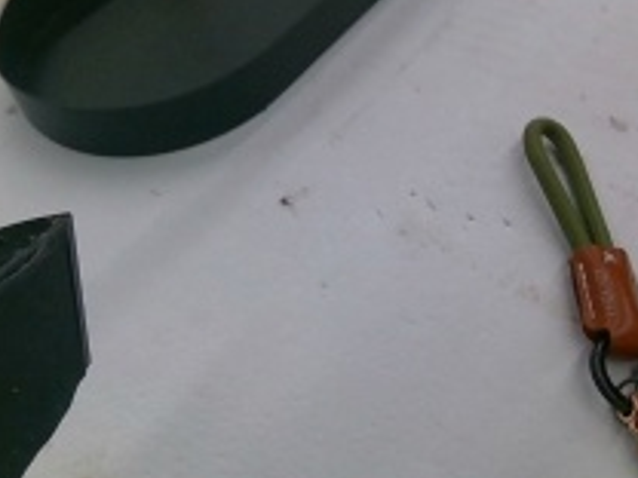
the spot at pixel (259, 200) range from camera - 10.6 inches
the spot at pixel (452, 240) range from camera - 9.9 inches
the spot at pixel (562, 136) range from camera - 10.5 inches
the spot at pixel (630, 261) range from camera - 8.9 inches
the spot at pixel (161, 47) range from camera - 13.2 inches
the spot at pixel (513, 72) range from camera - 11.9 inches
